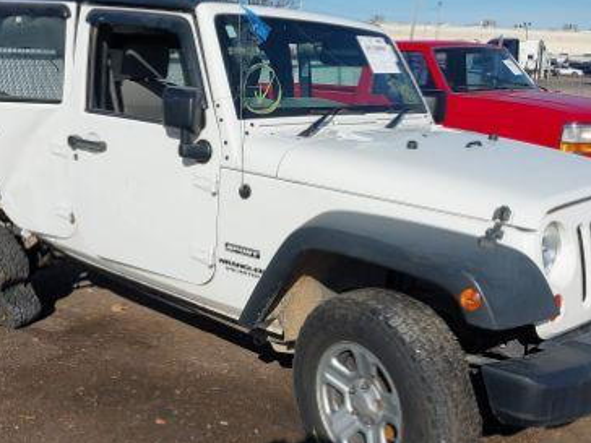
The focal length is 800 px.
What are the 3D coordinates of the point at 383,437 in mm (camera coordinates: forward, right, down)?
(3328, 365, 894)

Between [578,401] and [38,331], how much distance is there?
3.58m

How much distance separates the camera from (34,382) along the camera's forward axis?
14.6 ft

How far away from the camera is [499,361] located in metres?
3.25

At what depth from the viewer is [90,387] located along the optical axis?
4.44 m

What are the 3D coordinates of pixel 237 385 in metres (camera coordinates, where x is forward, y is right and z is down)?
(4.54, -0.33, 0.94)

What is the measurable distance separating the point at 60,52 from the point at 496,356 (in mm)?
2920

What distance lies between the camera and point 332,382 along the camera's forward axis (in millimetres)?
3458

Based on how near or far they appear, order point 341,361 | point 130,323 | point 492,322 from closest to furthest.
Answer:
point 492,322 < point 341,361 < point 130,323

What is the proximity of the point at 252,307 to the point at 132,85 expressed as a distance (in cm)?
153

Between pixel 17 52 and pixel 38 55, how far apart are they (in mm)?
212

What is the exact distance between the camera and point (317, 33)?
14.7 ft

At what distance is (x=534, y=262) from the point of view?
3103mm

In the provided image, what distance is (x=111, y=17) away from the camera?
4254mm

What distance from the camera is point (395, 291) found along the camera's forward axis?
11.4ft

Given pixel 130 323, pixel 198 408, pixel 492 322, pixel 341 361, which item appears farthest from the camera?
pixel 130 323

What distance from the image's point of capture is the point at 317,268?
3751 millimetres

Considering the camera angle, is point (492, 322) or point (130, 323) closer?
point (492, 322)

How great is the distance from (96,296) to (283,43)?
2.78 metres

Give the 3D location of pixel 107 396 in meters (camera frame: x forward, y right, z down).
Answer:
(4.33, -1.03, 0.96)

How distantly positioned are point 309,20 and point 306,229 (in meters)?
1.61

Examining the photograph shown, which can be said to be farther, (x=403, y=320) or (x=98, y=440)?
(x=98, y=440)

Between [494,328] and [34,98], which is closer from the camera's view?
[494,328]
